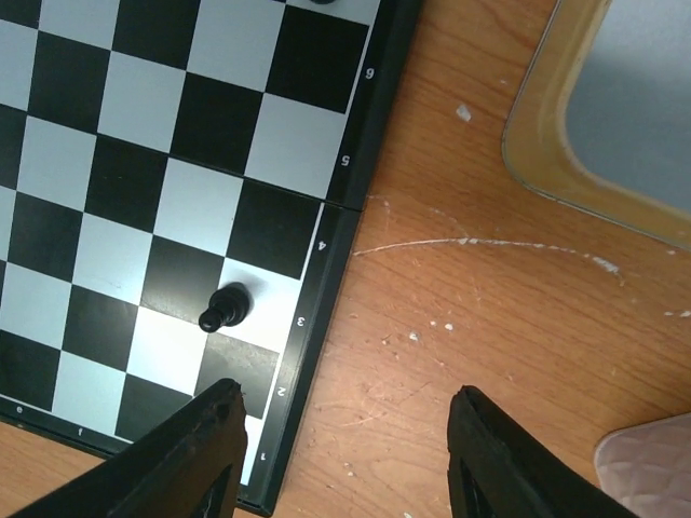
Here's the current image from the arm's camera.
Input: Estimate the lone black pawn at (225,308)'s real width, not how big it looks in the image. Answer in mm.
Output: It's about 15 millimetres across.
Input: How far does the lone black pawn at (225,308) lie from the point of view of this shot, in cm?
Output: Roughly 16.0 centimetres from the viewpoint.
